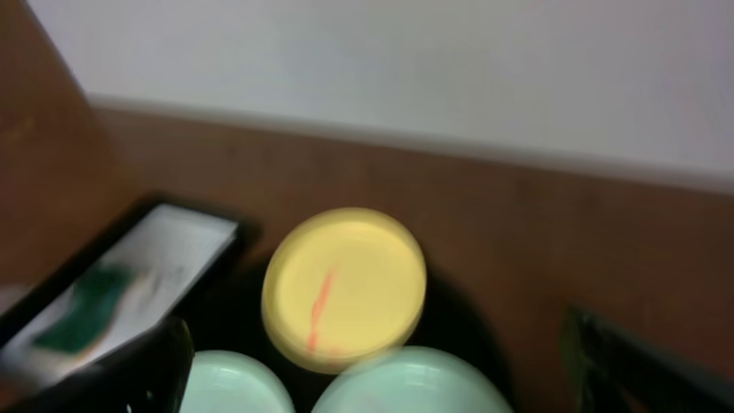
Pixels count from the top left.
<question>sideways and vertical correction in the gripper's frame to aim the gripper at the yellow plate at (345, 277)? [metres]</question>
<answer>0.023 m to the left, 0.189 m down.</answer>
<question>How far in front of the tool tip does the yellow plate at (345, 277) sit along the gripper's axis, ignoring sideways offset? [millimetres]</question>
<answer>294 mm.</answer>
